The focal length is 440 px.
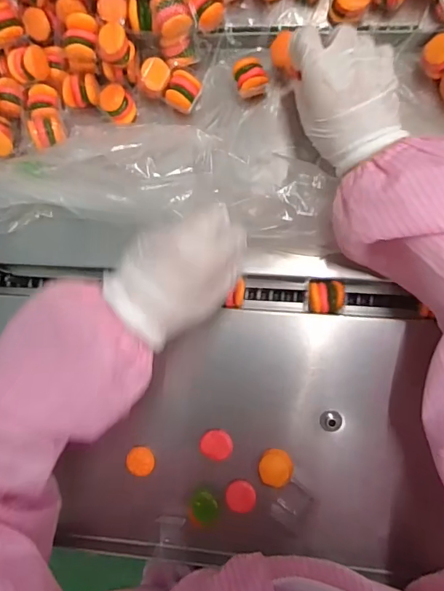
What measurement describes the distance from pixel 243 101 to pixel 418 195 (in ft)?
0.702

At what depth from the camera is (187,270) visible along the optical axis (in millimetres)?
303

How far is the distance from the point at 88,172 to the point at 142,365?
201 millimetres

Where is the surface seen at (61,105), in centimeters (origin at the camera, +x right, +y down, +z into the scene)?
(-16.3, -19.3, 44.6)

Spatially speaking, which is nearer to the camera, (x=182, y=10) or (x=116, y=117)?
(x=182, y=10)

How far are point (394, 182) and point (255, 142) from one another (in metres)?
0.170

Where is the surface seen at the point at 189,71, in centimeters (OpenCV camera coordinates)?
(-3.2, -21.6, 42.6)

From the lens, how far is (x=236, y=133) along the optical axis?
0.436 metres

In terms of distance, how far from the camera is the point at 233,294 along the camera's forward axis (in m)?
0.422

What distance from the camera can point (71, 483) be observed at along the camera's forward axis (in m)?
0.449

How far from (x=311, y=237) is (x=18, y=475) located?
30.1 centimetres

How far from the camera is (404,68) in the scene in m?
0.425

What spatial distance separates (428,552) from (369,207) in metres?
0.315

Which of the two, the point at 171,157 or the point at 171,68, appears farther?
the point at 171,68

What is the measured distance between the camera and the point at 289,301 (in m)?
0.463

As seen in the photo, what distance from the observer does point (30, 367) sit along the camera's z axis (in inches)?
11.87

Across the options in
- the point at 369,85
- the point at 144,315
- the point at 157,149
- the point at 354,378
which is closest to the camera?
the point at 144,315

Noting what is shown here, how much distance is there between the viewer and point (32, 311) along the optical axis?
0.301 metres

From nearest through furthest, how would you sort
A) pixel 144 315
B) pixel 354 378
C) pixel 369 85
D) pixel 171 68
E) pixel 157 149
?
pixel 144 315 < pixel 369 85 < pixel 157 149 < pixel 171 68 < pixel 354 378

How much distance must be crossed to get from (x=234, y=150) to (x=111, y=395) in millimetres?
266

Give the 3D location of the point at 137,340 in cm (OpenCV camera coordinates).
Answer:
(-5.7, 3.0, 29.9)

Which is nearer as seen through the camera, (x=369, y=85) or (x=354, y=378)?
(x=369, y=85)

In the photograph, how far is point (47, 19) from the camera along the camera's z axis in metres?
0.416
